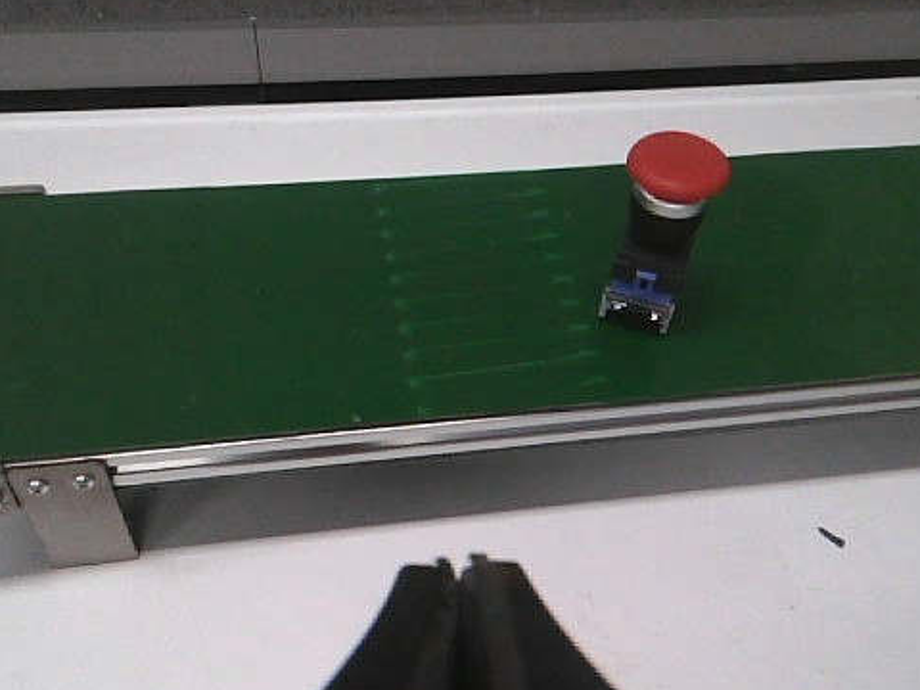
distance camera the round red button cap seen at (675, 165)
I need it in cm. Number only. 34.4
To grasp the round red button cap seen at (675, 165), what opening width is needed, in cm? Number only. 3.6
